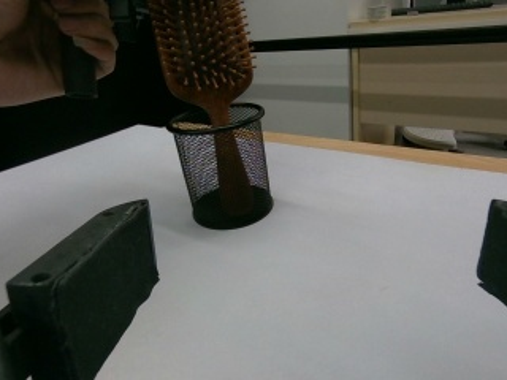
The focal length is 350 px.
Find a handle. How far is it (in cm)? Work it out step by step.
Position in the image: (78, 70)
Edge pixels: (62, 68), (93, 65)
Span in the image = √((93 − 62)² + (68 − 65)²) = 31 px
Actual span ≈ 2.3 cm
Distance = focal length × actual span / span in the image = 350 × 2.3 / 31 = 26.0 cm
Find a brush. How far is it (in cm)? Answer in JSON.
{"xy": [197, 26], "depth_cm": 28.9}
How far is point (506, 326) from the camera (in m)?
0.203
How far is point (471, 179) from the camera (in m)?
0.370
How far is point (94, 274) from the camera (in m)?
0.066
